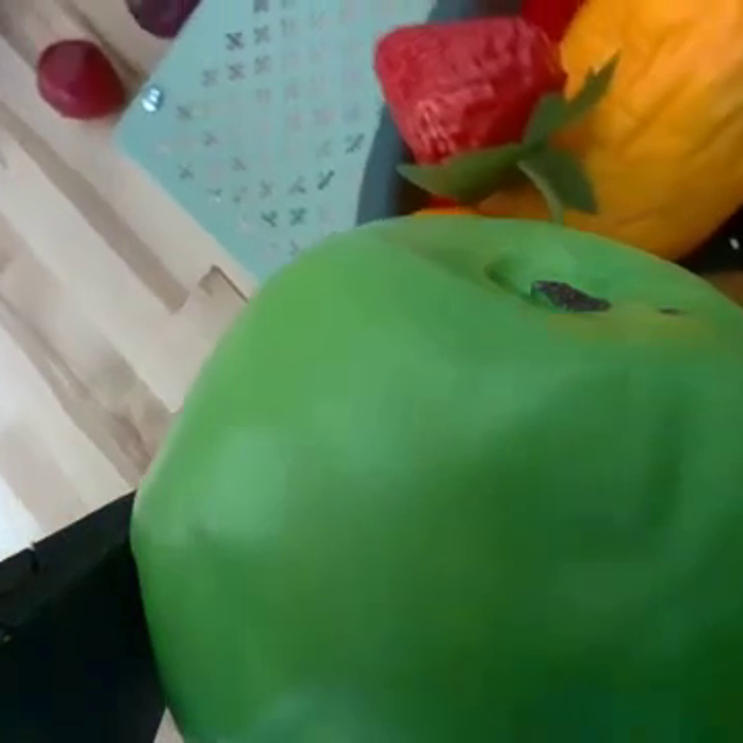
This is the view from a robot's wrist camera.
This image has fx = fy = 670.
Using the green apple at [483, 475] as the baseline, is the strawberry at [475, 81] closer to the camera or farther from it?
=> farther
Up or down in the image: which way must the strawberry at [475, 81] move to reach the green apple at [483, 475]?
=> down
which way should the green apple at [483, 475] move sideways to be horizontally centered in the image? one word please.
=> left
